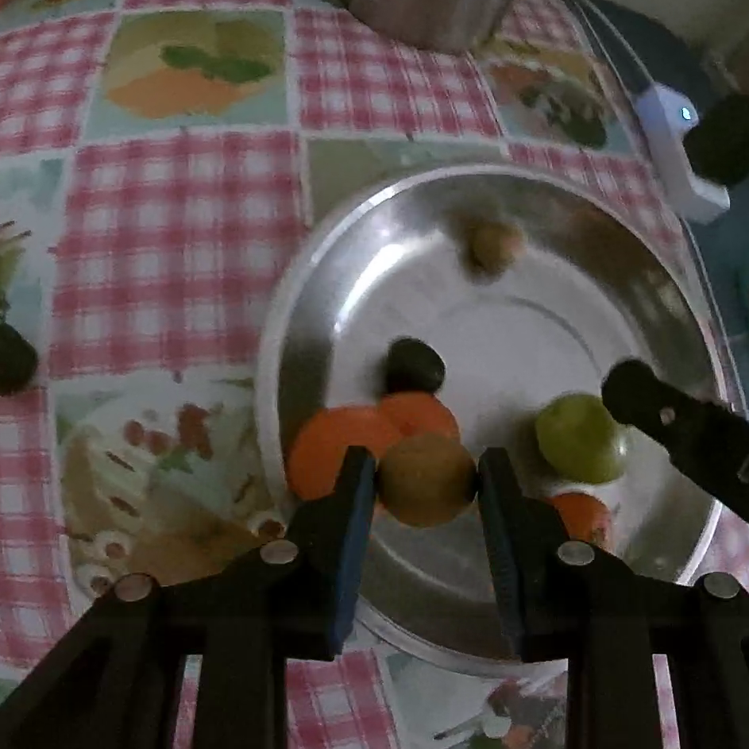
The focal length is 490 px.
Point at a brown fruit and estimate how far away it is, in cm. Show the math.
Location: (426, 477)
Endpoints: (426, 432), (426, 527)
Size in pixels = 527 − 432 = 95 px
Actual size ≈ 2.5 cm
Distance = focal length × actual size ÷ size in pixels = 490 × 2.5 ÷ 95 = 12.9 cm
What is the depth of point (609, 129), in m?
0.32
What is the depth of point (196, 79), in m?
0.22
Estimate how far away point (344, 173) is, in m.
0.23
